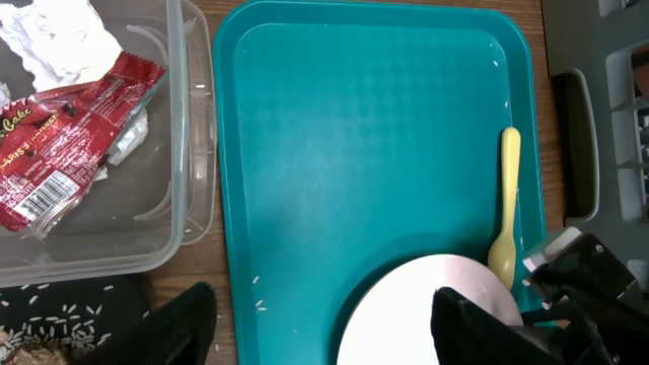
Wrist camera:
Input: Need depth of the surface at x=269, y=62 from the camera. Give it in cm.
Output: 27.4 centimetres
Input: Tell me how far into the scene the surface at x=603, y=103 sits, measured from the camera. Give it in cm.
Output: 30.6 centimetres
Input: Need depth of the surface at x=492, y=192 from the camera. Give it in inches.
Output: 12.8 inches
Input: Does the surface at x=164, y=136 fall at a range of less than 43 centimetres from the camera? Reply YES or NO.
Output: YES
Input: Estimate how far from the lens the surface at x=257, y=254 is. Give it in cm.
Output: 26.9 centimetres
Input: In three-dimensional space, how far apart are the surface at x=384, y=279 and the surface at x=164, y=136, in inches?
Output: 8.4 inches
